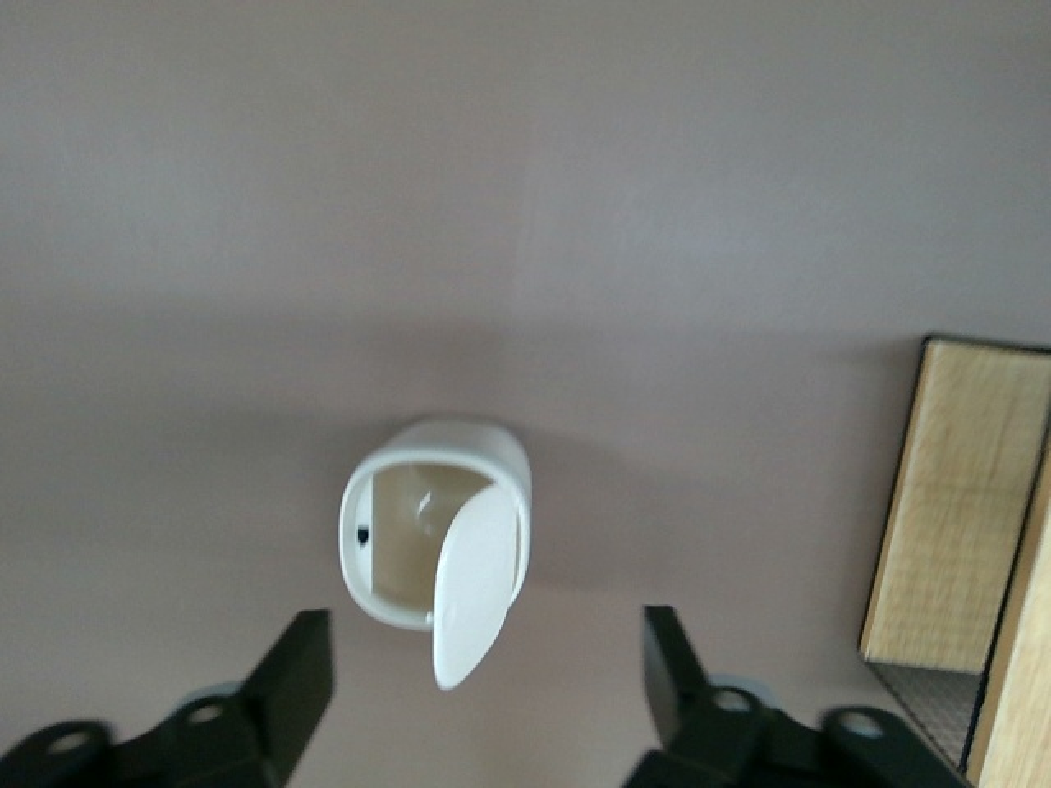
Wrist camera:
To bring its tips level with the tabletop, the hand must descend 408 mm.
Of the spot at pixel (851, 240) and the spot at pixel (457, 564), the spot at pixel (457, 564) is higher.
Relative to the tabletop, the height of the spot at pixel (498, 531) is 142 mm.
